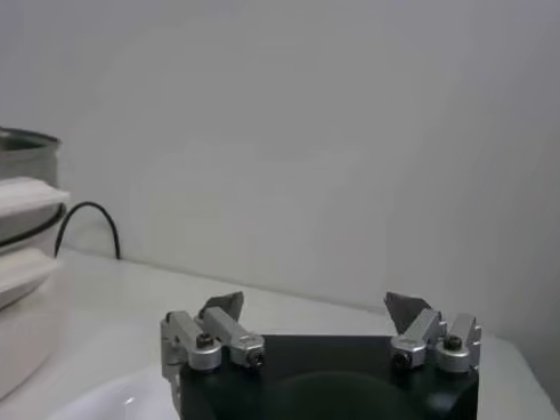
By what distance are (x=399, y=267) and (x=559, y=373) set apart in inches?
10.68

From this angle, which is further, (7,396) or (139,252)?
(139,252)

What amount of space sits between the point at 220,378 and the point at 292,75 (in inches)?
17.82

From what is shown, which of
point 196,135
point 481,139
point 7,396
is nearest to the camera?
point 7,396

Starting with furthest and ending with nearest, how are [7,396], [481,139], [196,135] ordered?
[196,135], [481,139], [7,396]

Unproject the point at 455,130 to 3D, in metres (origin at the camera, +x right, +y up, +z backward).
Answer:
(0.227, 0.102, -0.470)

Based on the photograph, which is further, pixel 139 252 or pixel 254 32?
pixel 139 252

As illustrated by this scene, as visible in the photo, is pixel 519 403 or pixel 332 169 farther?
pixel 332 169

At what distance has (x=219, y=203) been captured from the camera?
59.0 cm

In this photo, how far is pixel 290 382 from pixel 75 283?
541 mm

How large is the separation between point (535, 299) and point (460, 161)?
220 mm

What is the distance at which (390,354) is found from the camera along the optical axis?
0.486 feet

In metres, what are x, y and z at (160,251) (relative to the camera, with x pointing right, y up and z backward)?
(-0.202, -0.070, -0.642)

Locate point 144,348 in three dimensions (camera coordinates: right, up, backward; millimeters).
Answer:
(-155, -159, -433)

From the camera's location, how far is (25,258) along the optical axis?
1.038 feet

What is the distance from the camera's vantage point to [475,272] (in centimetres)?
50.6

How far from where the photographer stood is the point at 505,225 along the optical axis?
1.574 ft

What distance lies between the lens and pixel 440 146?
18.89 inches

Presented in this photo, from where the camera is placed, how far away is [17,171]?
1.021 feet

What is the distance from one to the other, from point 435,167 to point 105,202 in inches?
20.87

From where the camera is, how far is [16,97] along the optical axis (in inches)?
25.63

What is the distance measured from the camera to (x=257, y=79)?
52.9cm

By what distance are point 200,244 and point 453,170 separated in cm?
39.9
